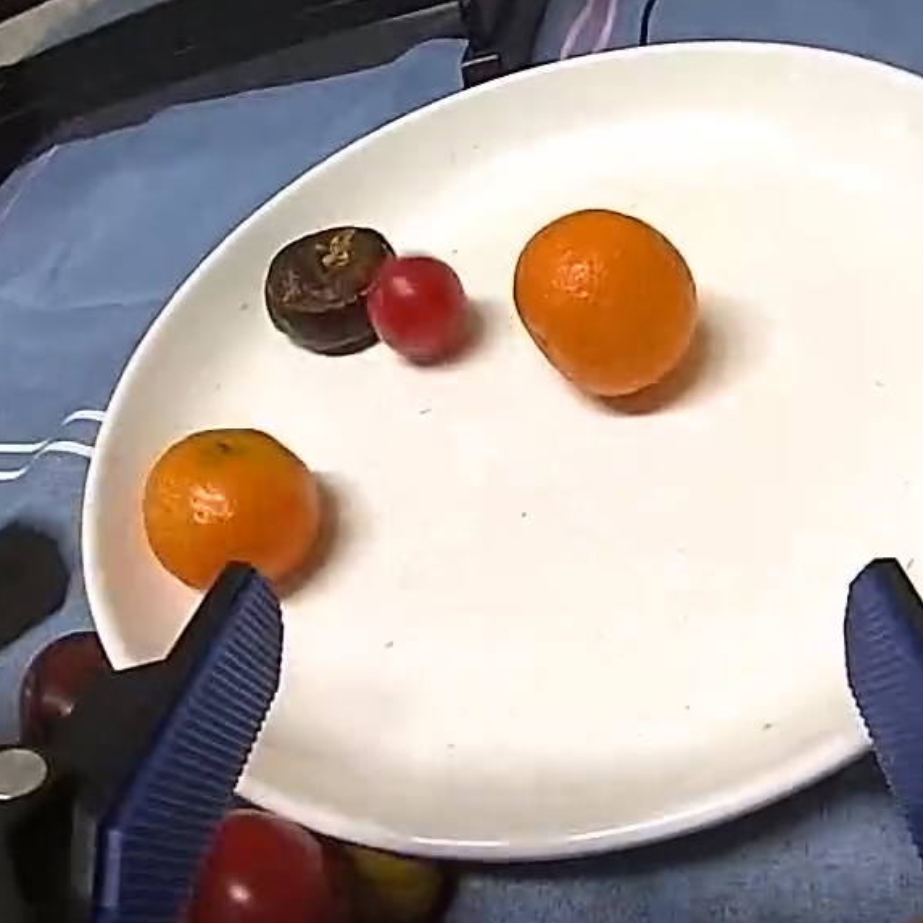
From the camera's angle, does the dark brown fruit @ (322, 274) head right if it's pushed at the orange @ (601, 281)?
yes
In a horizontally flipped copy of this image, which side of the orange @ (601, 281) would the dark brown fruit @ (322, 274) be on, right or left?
right
